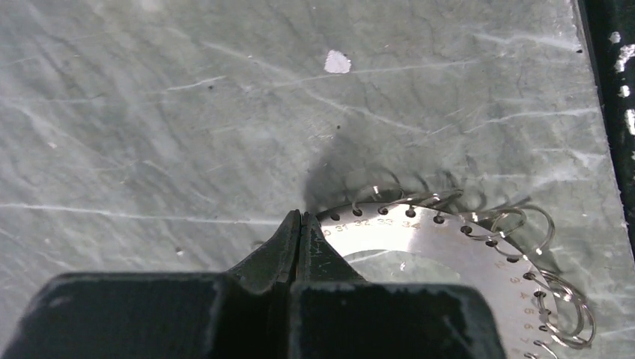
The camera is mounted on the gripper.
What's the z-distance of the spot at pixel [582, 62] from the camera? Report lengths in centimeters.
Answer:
10.0 cm
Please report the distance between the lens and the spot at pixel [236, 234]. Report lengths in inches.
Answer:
7.3 in
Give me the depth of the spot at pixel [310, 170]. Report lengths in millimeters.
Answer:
149 mm
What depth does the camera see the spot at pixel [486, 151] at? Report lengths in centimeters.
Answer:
12.2 cm
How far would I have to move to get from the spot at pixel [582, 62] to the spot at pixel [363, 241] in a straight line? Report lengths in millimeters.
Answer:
107 mm
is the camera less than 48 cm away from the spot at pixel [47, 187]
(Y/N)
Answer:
Y
